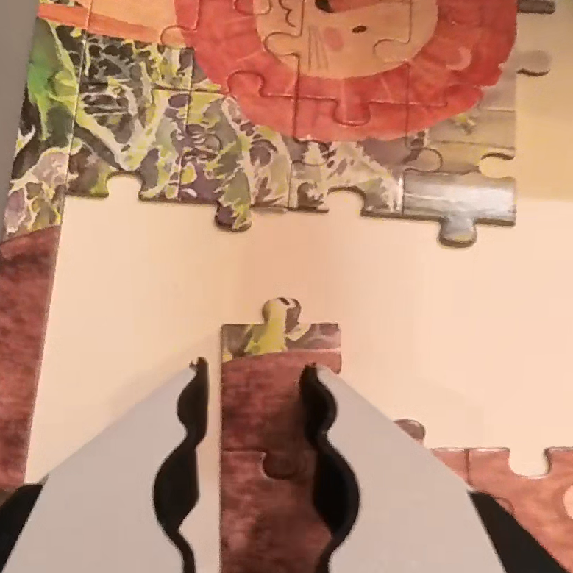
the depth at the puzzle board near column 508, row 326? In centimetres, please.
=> 16.4 cm.
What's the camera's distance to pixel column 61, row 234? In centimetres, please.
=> 16.9 cm.
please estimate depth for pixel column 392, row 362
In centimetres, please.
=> 15.9 cm.
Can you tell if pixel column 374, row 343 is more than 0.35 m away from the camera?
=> No.
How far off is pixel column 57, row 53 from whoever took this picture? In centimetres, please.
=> 19.2 cm.
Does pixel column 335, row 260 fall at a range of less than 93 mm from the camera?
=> No.
